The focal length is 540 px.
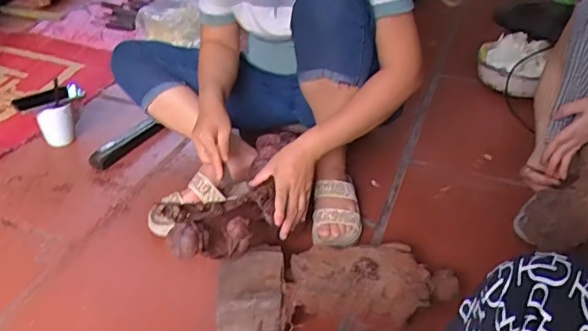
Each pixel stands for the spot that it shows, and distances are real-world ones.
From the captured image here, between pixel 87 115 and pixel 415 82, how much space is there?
0.890m

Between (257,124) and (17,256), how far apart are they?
0.572 metres

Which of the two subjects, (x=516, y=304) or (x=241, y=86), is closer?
(x=516, y=304)

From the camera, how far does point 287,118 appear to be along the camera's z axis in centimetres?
120.9

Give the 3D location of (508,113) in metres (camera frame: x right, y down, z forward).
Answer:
(0.575, -0.139, 1.453)

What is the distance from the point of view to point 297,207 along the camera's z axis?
935mm

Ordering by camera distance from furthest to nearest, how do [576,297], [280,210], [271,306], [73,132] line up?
1. [73,132]
2. [280,210]
3. [271,306]
4. [576,297]

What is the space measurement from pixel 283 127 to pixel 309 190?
32.5 cm

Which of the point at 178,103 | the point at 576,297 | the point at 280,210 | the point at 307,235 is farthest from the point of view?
the point at 178,103

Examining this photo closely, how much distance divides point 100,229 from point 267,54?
47.4 cm

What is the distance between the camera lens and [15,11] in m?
1.963

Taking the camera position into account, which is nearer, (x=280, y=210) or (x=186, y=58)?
(x=280, y=210)

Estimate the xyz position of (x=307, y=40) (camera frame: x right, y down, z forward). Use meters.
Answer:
(0.024, -0.213, 0.927)

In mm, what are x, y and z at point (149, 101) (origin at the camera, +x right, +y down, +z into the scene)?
(-309, -138, 1162)

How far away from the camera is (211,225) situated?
79.2 centimetres

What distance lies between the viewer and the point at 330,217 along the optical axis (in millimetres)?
1015

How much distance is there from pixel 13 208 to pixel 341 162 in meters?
0.676

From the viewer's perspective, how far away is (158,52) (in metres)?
1.179

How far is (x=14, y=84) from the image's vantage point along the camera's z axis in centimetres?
153.3

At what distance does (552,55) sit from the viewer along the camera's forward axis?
1.285 m

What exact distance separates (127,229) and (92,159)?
0.221 meters

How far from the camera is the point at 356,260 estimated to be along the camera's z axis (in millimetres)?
855

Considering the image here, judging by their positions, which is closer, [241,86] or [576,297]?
[576,297]
